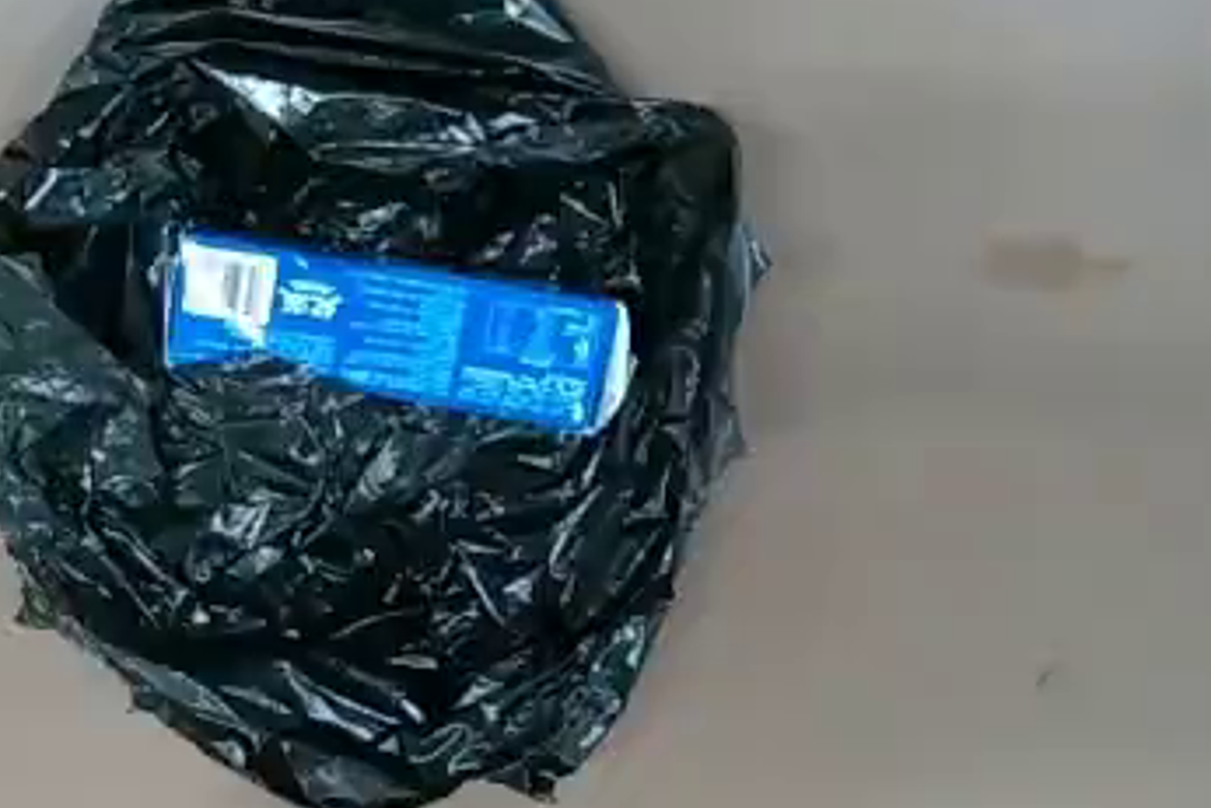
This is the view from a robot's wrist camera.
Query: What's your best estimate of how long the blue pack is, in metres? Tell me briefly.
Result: In real life, the blue pack is about 0.185 meters long.
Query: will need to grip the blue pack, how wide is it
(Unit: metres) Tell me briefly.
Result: The width across the blue pack works out to 0.054 meters.
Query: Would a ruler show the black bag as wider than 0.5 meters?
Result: No
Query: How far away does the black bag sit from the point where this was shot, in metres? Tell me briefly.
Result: The camera sees the black bag at a depth of 0.628 meters.
